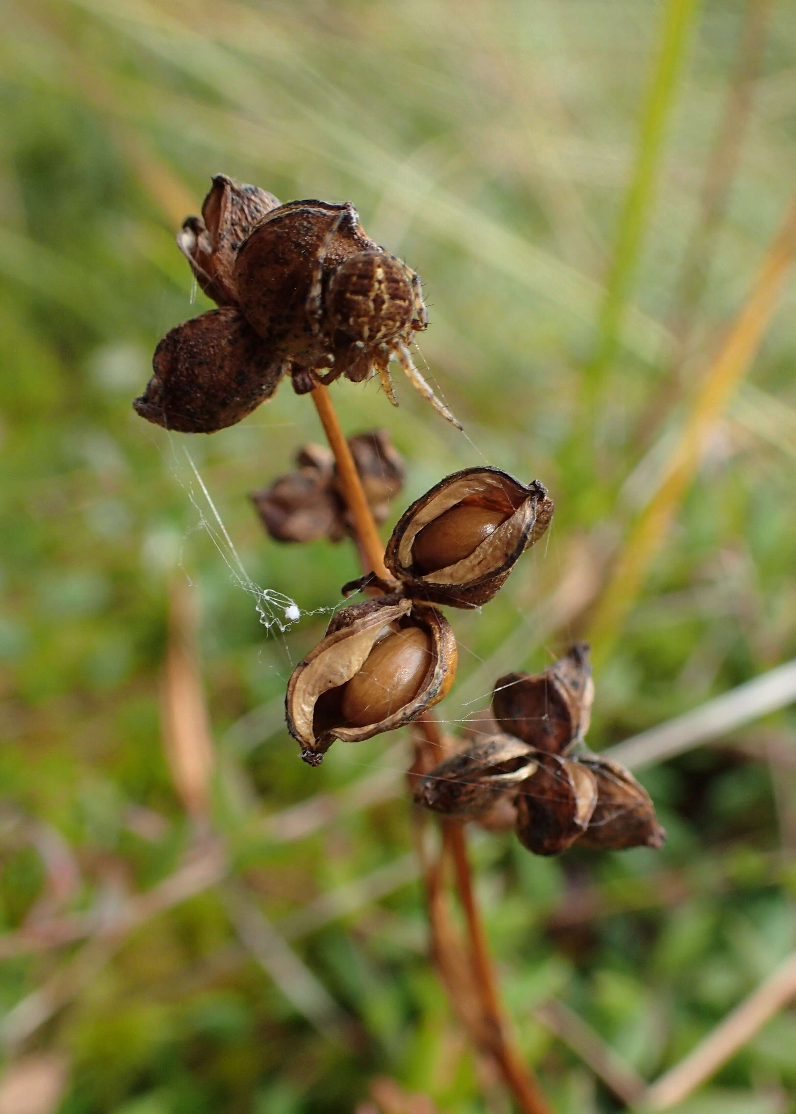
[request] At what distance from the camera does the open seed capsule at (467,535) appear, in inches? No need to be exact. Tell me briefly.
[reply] Close to 2 in.
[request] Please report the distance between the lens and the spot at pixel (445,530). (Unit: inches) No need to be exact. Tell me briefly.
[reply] 2 in from the camera.
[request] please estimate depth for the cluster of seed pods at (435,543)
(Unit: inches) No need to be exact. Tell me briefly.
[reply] It's 2 in away.
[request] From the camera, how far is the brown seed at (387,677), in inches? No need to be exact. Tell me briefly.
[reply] The depth is 2 in.
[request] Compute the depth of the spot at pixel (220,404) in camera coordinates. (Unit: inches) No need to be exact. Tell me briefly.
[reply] About 2 in from the camera.
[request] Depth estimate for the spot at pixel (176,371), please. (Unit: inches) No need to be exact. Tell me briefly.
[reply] Somewhere near 2 in.
